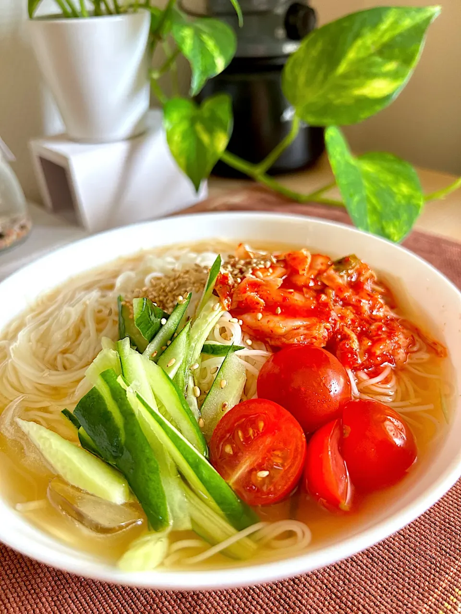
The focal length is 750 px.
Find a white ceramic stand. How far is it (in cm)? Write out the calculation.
Location: (112, 179)
Edge pixels: (37, 176), (205, 182)
Apparent size = √((205 − 37)² + (182 − 176)²) = 168 px
True size ≈ 9.4 cm
Depth = focal length × true size ÷ apparent size = 750 × 9.4 ÷ 168 = 42.0 cm
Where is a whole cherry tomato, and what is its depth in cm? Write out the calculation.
Location: (375, 445)
Edge pixels: (363, 399), (386, 486)
Apparent size = √((386 − 363)² + (486 − 399)²) = 90 px
True size ≈ 2.9 cm
Depth = focal length × true size ÷ apparent size = 750 × 2.9 ÷ 90 = 24.2 cm
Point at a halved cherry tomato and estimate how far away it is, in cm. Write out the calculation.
Location: (259, 451)
Edge pixels: (245, 401), (271, 502)
Apparent size = √((271 − 245)² + (502 − 401)²) = 104 px
True size ≈ 3.3 cm
Depth = focal length × true size ÷ apparent size = 750 × 3.3 ÷ 104 = 23.8 cm
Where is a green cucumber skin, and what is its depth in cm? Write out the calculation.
Location: (125, 447)
Edge pixels: (94, 388), (167, 527)
Apparent size = √((167 − 94)² + (527 − 388)²) = 157 px
True size ≈ 4.7 cm
Depth = focal length × true size ÷ apparent size = 750 × 4.7 ÷ 157 = 22.5 cm
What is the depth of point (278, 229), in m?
0.362
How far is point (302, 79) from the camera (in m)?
0.384
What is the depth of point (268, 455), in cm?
23.3
